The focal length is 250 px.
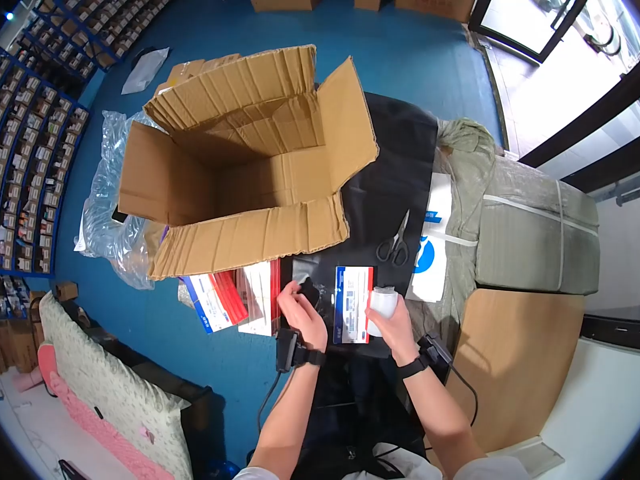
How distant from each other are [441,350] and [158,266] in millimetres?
465

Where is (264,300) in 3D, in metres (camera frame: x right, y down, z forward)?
(-0.103, 0.113, 0.440)

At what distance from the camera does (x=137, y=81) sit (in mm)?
1363

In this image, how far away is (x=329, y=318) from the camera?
1.523ft

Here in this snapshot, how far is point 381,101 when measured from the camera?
1.665ft

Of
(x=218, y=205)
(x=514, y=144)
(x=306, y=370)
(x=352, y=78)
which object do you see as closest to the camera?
(x=352, y=78)

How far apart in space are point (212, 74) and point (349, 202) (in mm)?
350

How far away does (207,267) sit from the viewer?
0.870ft

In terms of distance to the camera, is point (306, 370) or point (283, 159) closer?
point (306, 370)

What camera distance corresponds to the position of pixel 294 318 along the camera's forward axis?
404 millimetres

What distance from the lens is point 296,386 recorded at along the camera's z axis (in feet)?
1.192

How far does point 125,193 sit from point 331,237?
29.0 cm

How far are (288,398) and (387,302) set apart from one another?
0.810ft

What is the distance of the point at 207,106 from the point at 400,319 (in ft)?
1.576

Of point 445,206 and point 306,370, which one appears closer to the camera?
point 306,370

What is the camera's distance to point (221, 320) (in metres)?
0.388

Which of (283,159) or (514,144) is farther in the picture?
(514,144)

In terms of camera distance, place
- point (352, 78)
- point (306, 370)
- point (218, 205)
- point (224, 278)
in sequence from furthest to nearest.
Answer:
point (218, 205), point (224, 278), point (306, 370), point (352, 78)

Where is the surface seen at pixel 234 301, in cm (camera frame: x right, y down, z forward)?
(-15.3, 11.2, 41.4)

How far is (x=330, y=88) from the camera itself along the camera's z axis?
0.282 meters

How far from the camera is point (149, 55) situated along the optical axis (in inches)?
52.13

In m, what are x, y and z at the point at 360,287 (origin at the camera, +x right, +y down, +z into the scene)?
(0.078, 0.092, 0.466)

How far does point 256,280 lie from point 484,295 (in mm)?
478
